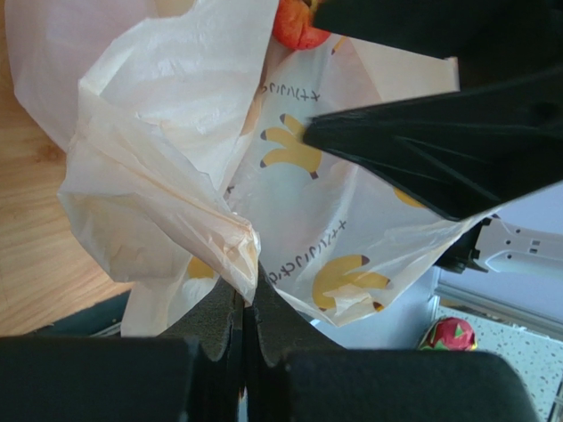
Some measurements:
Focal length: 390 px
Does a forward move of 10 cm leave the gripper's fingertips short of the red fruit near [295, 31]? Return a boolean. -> True
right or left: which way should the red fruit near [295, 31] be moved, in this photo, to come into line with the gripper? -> left
